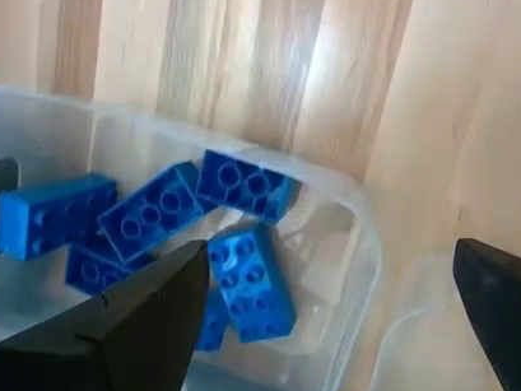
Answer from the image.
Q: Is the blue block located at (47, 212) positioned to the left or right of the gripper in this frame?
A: Should be left.
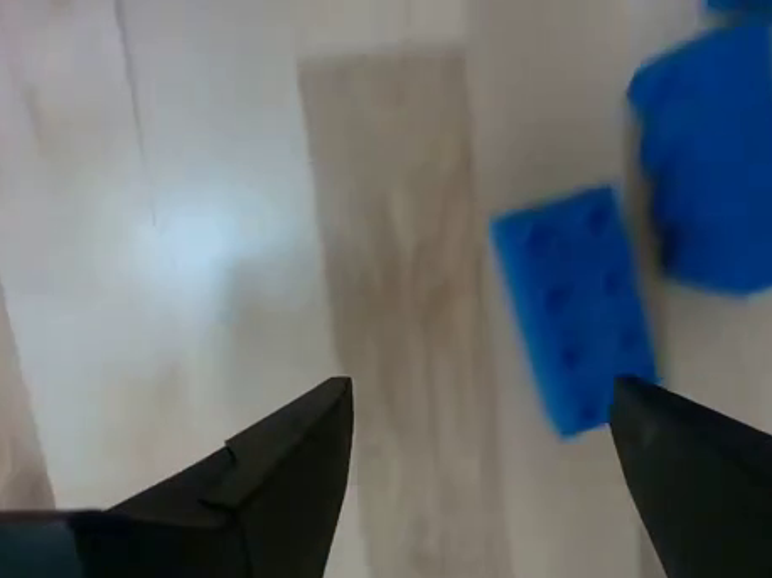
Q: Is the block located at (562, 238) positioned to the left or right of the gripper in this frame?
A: Should be right.
